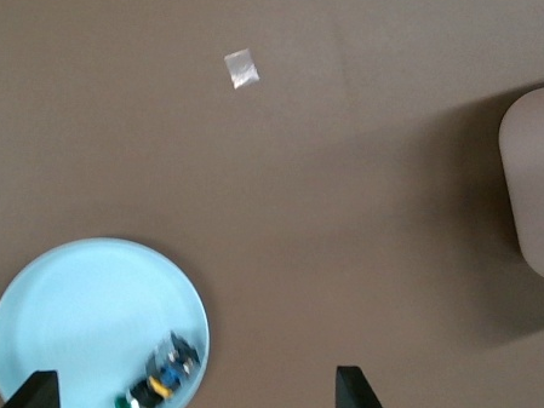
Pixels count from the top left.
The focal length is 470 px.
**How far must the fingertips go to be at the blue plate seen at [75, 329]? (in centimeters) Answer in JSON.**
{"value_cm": 29.1}

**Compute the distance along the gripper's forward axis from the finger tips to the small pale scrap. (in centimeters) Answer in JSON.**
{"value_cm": 27.6}

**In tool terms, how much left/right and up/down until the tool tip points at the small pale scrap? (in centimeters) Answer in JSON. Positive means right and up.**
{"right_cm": 2.0, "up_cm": 15.8}

